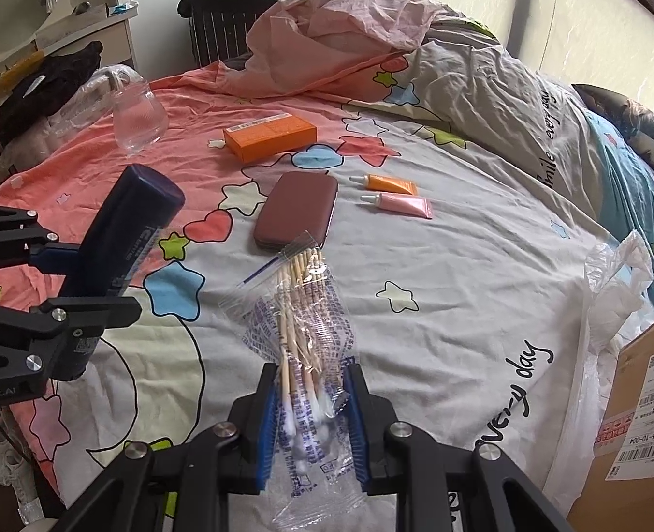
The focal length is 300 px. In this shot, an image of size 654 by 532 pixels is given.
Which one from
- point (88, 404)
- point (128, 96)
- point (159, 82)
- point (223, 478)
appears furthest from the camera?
point (159, 82)

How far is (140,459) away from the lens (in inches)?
2.11

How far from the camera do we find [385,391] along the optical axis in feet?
0.585

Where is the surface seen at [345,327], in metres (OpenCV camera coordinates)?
(0.008, 0.026, 0.126)

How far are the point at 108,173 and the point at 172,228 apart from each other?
0.217 m

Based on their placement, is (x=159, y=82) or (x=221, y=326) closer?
(x=221, y=326)

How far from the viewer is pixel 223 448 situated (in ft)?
0.214

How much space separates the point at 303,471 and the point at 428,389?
12.3 cm

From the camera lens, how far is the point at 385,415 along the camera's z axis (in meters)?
0.084

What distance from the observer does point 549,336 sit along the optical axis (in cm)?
20.8

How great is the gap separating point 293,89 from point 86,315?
49.3 cm

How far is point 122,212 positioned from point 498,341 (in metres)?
0.258

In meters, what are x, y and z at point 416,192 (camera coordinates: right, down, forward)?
(0.099, -0.082, 0.313)

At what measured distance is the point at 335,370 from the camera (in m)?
0.107

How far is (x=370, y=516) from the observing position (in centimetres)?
12.9

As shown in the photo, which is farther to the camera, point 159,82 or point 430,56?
point 159,82

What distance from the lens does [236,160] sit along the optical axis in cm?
33.8

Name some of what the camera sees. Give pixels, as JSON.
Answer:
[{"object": "striped black suitcase", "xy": [228, 22]}]
